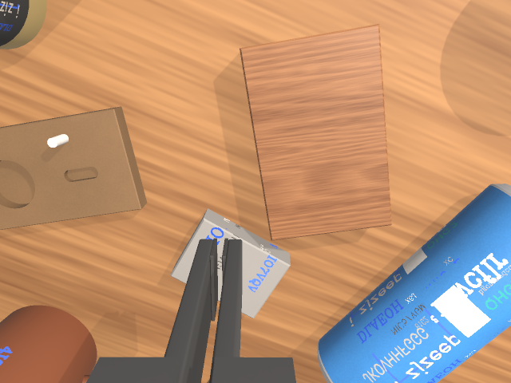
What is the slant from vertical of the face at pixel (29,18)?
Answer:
1 degree.
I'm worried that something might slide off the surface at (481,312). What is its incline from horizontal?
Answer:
8 degrees.
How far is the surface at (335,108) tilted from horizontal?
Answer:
0 degrees.
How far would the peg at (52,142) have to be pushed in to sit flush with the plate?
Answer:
1.2 cm.
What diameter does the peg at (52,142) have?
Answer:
0.5 cm.
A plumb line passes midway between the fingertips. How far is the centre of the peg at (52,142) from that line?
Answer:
9.5 cm.
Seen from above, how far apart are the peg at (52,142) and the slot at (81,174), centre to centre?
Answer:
2.0 cm.
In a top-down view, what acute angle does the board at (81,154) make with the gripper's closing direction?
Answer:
10 degrees.
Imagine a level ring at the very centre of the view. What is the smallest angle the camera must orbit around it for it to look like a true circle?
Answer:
18 degrees.
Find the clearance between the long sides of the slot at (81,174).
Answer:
0.7 cm.
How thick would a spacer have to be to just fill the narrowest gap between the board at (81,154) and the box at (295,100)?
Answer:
6.7 cm.
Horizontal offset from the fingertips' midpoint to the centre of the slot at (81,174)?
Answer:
8.4 cm.
